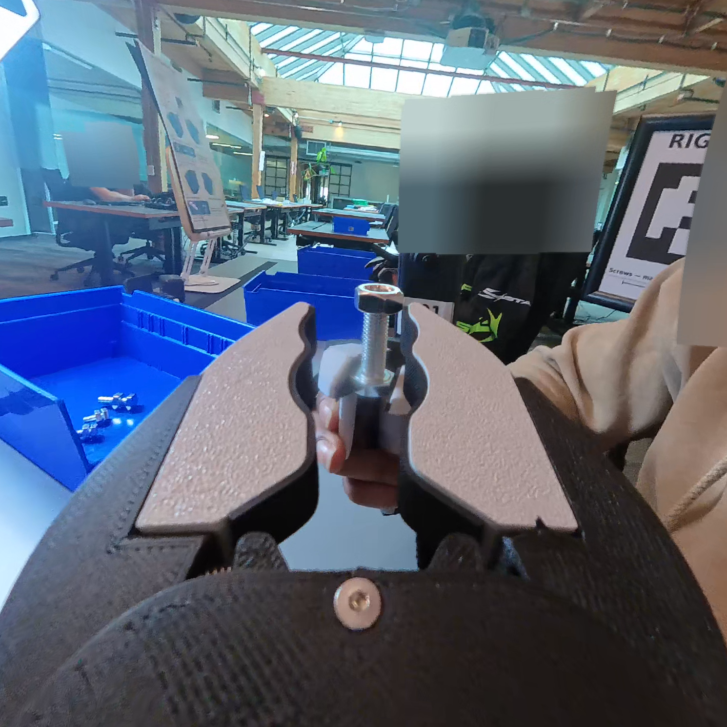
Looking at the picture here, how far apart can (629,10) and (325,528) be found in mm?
6133

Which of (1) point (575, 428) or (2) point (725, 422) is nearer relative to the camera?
(1) point (575, 428)

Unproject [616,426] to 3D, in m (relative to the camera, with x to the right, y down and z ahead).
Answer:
(0.242, 0.057, 0.381)

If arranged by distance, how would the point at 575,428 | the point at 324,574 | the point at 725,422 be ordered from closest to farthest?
1. the point at 324,574
2. the point at 575,428
3. the point at 725,422

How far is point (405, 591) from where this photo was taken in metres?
0.054

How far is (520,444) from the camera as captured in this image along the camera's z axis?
79 millimetres

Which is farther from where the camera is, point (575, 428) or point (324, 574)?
point (575, 428)

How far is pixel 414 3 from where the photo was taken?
3.994 m

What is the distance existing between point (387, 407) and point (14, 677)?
0.360 feet

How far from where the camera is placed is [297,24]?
418.9cm

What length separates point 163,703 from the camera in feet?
0.146

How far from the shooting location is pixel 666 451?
0.296 metres

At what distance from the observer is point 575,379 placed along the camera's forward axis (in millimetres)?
406

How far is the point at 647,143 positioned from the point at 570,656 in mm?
807

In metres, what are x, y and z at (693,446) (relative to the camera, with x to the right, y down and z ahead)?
(0.229, 0.055, 0.279)

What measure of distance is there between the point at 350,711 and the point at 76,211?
13.289ft

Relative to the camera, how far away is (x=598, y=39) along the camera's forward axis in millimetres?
4160

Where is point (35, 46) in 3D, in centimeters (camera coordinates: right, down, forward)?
(-378.1, -367.8, 423.3)

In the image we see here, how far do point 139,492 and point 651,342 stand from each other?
0.416m

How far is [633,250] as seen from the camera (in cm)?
65.4

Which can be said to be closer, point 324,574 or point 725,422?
point 324,574

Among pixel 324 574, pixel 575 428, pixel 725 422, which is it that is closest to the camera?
pixel 324 574

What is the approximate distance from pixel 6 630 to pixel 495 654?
6.1 cm
